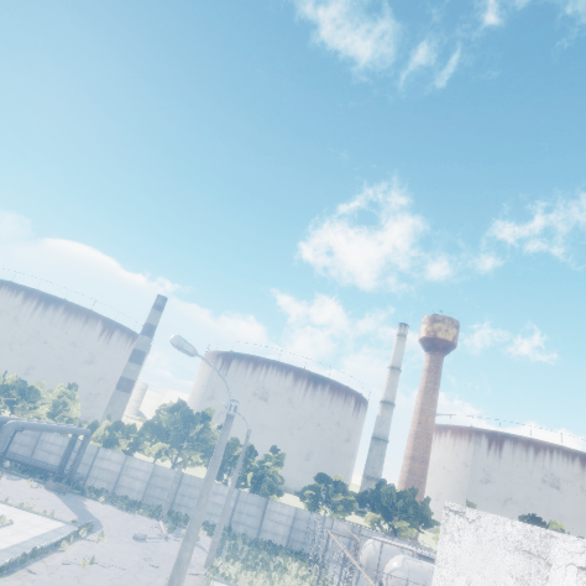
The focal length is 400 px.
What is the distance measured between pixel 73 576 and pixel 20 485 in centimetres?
1709

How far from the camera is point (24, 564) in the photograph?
670 inches

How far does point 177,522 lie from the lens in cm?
3177

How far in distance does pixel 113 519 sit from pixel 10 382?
2429cm

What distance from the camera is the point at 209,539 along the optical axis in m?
30.6

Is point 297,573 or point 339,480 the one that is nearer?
point 297,573

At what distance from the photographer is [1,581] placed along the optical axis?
1499cm

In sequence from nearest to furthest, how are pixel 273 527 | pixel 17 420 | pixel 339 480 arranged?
pixel 17 420 → pixel 273 527 → pixel 339 480

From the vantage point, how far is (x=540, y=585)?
5247 millimetres

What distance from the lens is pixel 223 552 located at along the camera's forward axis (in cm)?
2801

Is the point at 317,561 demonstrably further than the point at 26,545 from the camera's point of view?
Yes

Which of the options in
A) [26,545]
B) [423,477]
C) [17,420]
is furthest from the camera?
[423,477]

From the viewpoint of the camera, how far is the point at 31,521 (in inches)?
897

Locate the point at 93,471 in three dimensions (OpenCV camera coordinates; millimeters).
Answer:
(-19411, 17658, 36596)

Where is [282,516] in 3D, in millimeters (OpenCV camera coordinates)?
(-1045, 21952, 36392)

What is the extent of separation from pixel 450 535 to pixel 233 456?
42734mm

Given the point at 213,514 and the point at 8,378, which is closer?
the point at 213,514

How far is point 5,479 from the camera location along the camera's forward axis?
30.3 meters

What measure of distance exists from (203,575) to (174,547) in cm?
477

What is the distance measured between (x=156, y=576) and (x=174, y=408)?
2120cm

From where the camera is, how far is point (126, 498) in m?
35.6

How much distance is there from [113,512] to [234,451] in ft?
50.8

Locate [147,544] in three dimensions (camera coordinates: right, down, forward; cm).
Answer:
(-976, 1707, 2485)
